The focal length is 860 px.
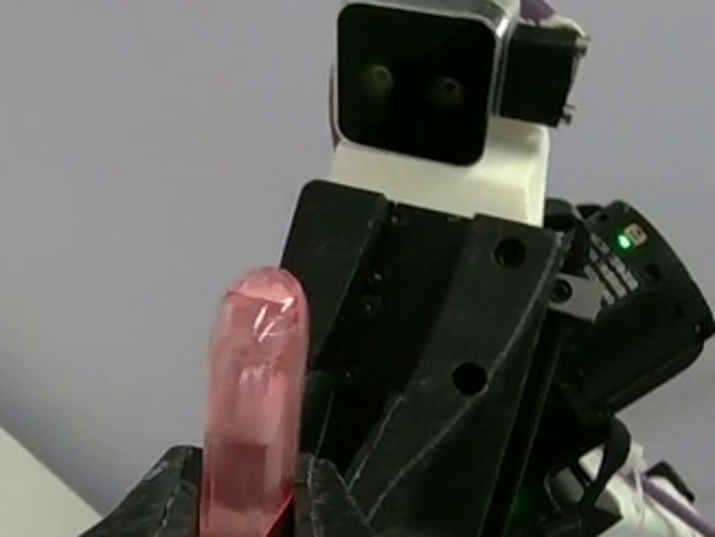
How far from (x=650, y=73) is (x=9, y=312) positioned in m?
0.593

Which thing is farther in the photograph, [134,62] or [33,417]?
[33,417]

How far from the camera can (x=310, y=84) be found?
0.718 metres

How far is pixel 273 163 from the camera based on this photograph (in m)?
0.737

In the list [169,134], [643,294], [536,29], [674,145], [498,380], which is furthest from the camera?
[169,134]

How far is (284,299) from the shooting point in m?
0.124

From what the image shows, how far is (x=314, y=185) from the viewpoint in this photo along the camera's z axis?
0.220 metres

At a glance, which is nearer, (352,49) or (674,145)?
(352,49)

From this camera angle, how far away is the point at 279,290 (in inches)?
4.90

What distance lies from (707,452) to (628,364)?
0.519 m

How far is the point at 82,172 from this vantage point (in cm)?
76.2

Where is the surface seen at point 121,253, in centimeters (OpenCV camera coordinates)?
(-21.4, -1.4, 77.4)

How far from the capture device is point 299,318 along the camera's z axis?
0.126 metres

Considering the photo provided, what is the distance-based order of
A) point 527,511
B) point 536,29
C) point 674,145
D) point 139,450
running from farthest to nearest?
point 139,450, point 674,145, point 527,511, point 536,29

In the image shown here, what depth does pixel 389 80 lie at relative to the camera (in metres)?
0.230

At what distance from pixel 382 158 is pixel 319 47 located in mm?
492

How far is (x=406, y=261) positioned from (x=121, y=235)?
1.955 ft

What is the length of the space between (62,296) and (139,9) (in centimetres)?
26.5

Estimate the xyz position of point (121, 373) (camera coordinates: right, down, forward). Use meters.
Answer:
(-0.225, 0.100, 0.802)

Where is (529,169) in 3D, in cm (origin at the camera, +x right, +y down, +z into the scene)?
(4.5, -2.5, 23.7)

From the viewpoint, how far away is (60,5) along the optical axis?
28.78 inches

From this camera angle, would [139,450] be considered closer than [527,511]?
No
